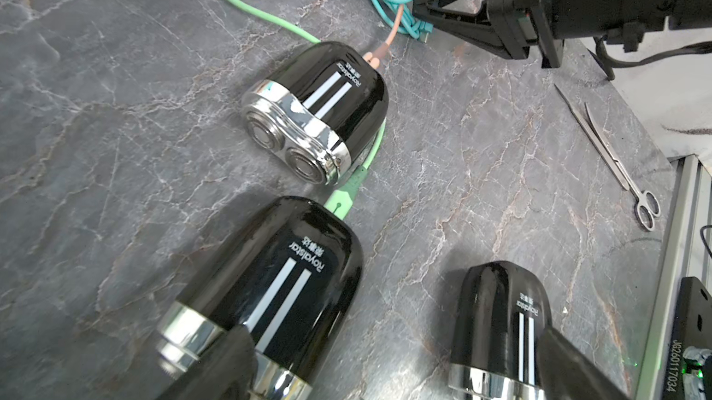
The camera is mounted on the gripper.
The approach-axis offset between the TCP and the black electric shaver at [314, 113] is 7 cm.
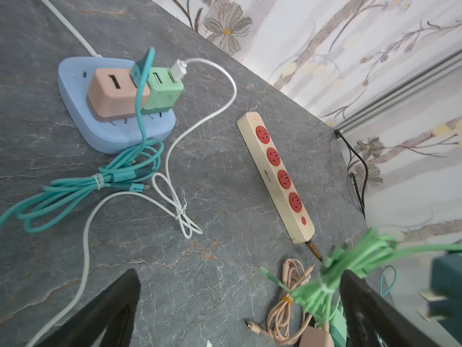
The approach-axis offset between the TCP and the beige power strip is 23 cm.
